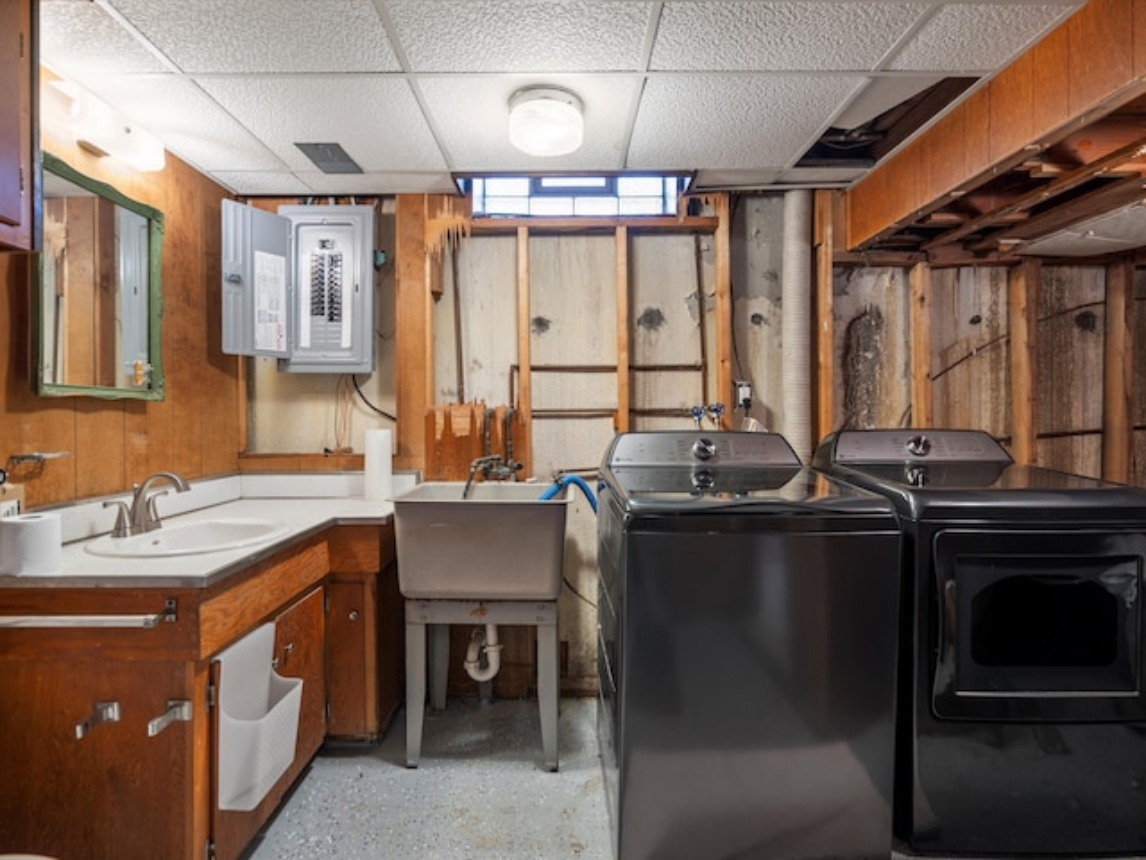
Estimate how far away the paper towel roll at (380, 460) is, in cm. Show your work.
Opposite edges: (378, 428), (378, 501)
Real size ≈ 31.4 cm
Size in the image = 501 - 428 = 73 px
Focal length ≈ 610 px
Distance from the camera = focal length × real size / size in the image = 610 × 31.4 / 73 = 262.4 cm
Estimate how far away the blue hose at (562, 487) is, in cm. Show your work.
Opposite edges: (538, 496), (597, 509)
Real size ≈ 23.9 cm
Size in the image = √((597 - 538)² + (509 - 496)²) = 60 px
Distance from the camera = focal length × real size / size in the image = 610 × 23.9 / 60 = 243.0 cm
